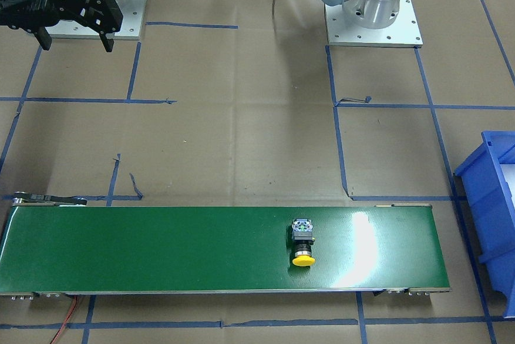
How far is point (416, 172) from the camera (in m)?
0.908
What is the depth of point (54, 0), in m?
0.490
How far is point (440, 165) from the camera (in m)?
0.916
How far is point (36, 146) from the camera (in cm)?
89.6
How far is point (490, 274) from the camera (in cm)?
79.3
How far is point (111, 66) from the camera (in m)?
1.011
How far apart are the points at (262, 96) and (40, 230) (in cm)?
54.1
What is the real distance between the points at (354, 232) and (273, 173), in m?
0.216
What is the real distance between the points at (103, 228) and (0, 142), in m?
0.360
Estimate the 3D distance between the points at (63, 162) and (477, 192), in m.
0.870
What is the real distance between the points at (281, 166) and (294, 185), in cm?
5.3
